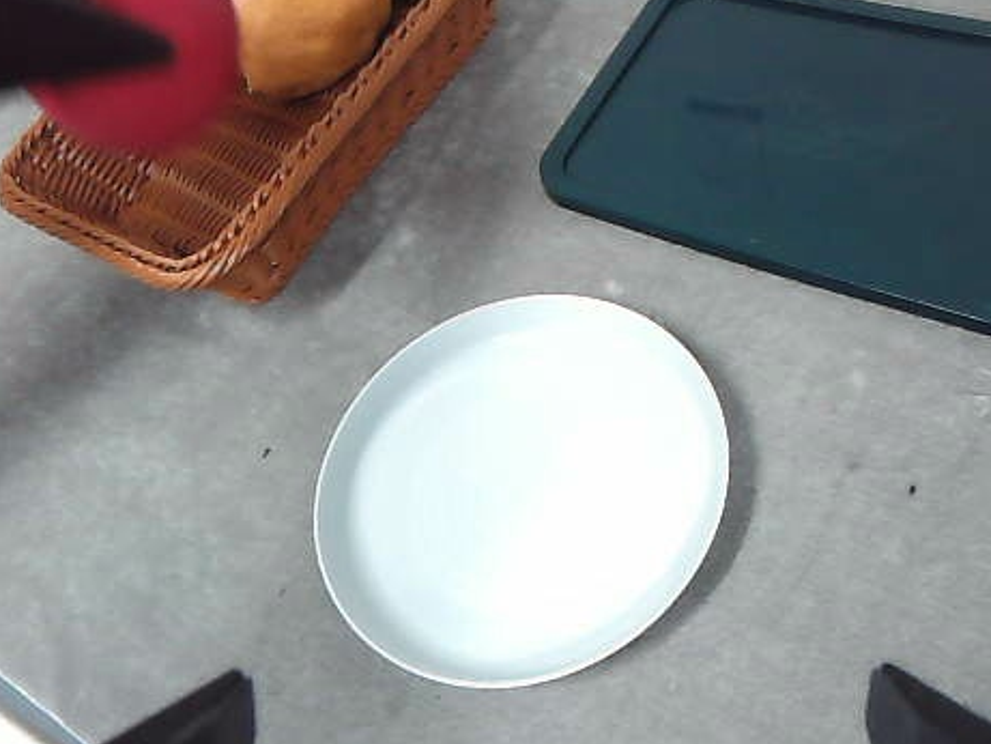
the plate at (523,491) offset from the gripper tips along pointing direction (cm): 28.9
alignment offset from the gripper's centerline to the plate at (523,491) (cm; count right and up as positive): (-1.7, -9.3)
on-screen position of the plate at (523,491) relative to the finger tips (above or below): above
